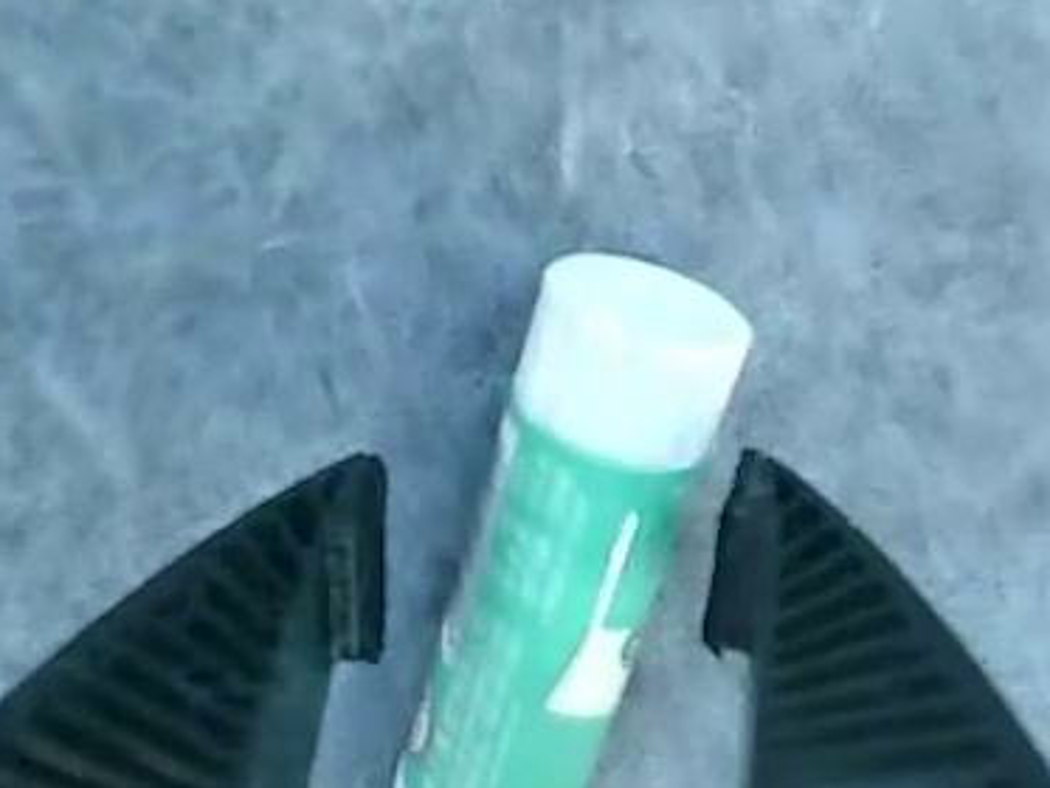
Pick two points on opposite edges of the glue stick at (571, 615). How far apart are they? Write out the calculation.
Actual size: about 1.8 cm
Edges: (462, 584), (637, 635)
Size in the image = sqrt((637 - 462)^2 + (635 - 584)^2) = 182 px
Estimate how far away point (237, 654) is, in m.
0.098
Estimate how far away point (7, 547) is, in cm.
14.0
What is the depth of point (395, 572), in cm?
14.0
